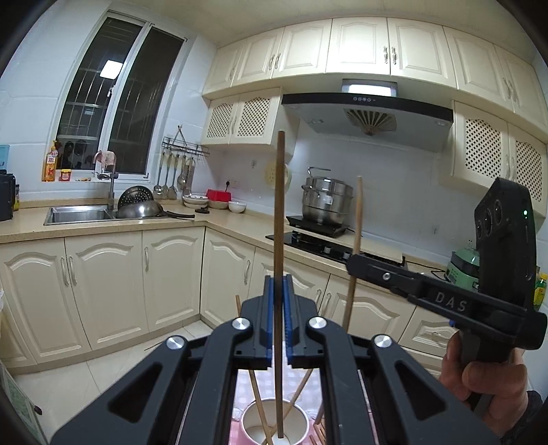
Relative to the camera, the spot at x=406, y=153 sits at a depth of 1117 mm.
Measured from the camera, the farther of the spot at x=320, y=330 and the spot at x=411, y=145 is the spot at x=411, y=145.
The spot at x=235, y=98 is at a depth of 1418 mm.
The spot at x=350, y=239 lies at roughly 1061 mm from the camera.
The spot at x=247, y=294 is at a depth of 1118 mm.
In camera coordinates, the spot at x=100, y=231 has a depth of 702 mm.
The Euclidean distance from the spot at x=411, y=145 to the spot at x=247, y=294 measures 1365 mm.
